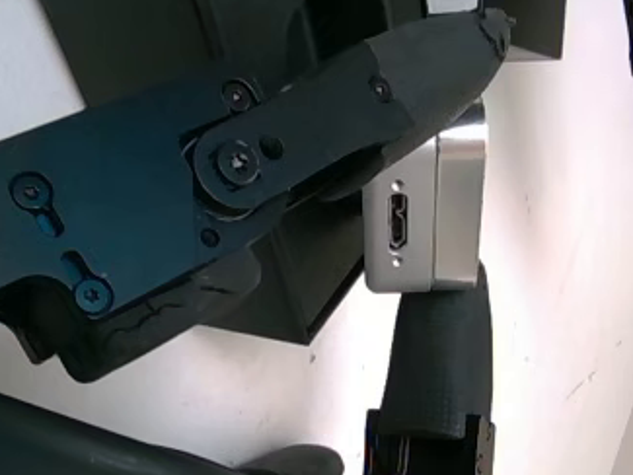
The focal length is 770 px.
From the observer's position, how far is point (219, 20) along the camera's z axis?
0.465 feet

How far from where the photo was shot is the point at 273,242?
16.3 centimetres

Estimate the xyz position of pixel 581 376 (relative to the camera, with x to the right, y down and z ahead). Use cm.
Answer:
(21.2, 11.1, 60.2)

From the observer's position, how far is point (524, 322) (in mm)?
455

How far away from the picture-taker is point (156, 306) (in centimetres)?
8.4

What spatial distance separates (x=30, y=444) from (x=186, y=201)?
1.37 inches

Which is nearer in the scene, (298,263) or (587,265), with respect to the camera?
(298,263)

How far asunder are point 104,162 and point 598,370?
649 mm

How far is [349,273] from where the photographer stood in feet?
0.621

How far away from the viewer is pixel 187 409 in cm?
20.0

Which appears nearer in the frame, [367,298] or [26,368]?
[26,368]

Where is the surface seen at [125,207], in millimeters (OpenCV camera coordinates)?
(-20, -3, 82)

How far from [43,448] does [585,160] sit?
1.701 ft

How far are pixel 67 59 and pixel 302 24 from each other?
4.9cm

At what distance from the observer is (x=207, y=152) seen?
3.44 inches

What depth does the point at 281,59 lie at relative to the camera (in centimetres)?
15.9

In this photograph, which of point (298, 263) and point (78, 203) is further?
point (298, 263)

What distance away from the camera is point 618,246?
2.145ft

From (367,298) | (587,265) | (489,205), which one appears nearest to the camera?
(367,298)

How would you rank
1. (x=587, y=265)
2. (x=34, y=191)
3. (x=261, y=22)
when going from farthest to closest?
1. (x=587, y=265)
2. (x=261, y=22)
3. (x=34, y=191)

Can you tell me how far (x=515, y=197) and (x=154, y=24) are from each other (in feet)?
0.995

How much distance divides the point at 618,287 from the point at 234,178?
653mm

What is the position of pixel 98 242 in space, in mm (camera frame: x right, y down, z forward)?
(-22, 1, 79)
